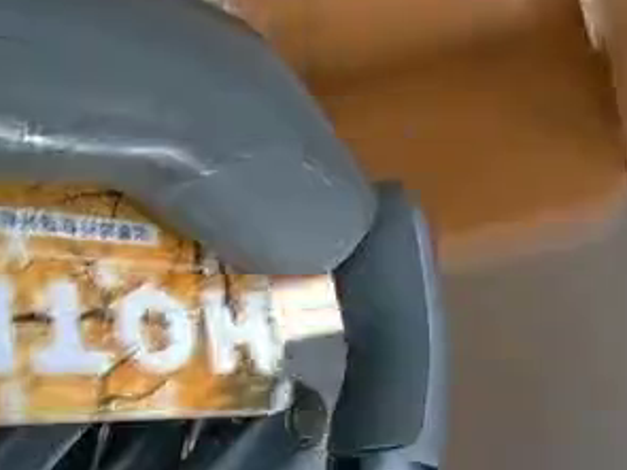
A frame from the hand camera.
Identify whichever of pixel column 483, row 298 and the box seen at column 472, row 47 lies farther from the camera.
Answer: pixel column 483, row 298
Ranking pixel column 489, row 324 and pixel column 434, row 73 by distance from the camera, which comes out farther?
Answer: pixel column 489, row 324
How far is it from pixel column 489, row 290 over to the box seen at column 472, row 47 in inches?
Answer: around 5.2 inches
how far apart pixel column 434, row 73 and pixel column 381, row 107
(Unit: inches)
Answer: around 0.7 inches
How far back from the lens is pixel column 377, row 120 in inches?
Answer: around 10.7 inches
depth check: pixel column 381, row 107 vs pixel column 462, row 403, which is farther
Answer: pixel column 462, row 403
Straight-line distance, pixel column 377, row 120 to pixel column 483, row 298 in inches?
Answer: around 5.0 inches
